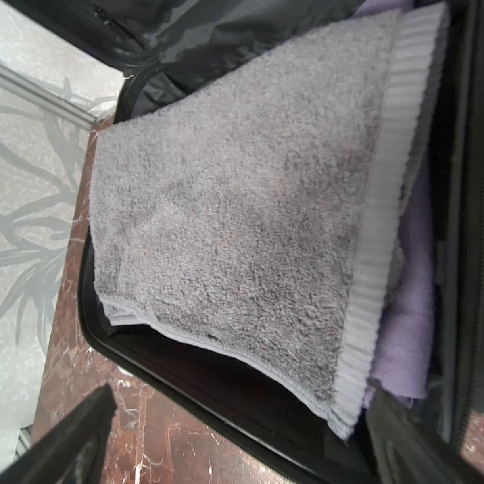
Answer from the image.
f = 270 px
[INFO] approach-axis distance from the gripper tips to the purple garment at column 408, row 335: 0.042 meters
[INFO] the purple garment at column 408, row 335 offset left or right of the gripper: Right: 0.089 meters
